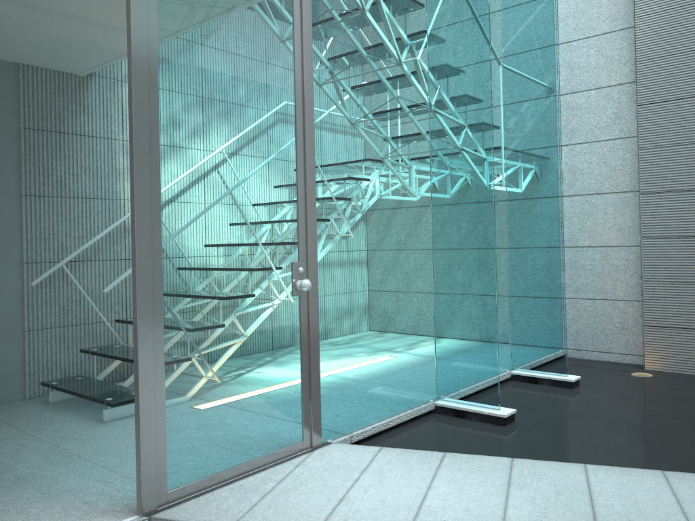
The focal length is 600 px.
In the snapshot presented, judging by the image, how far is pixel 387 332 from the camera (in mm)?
3014

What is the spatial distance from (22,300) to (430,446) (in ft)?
8.27

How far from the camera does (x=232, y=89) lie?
7.56 feet

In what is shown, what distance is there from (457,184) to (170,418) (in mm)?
1912

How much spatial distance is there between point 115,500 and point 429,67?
258 centimetres

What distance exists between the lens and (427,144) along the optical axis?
131 inches

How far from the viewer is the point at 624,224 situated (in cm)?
448

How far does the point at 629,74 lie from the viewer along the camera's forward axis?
4.44 metres

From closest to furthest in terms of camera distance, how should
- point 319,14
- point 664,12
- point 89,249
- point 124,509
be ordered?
point 124,509 < point 319,14 < point 89,249 < point 664,12

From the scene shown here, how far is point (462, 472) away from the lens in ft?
7.47

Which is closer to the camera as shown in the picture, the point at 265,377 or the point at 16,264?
the point at 265,377

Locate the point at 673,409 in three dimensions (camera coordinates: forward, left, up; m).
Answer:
(3.25, -1.76, -0.92)

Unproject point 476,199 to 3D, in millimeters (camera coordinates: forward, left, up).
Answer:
(3170, -678, 210)

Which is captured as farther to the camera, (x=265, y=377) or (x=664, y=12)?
(x=664, y=12)

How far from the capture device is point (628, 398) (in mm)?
3489

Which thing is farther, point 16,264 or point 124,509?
point 16,264

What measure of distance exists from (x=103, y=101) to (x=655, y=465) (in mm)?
3731

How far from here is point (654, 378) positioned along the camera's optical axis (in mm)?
3977

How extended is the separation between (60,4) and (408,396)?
253cm

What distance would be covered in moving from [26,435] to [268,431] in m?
1.32

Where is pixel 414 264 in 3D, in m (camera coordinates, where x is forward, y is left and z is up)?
(3.21, -0.36, -0.13)

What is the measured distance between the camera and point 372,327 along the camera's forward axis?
292 cm

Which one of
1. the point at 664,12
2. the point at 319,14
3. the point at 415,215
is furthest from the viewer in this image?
the point at 664,12
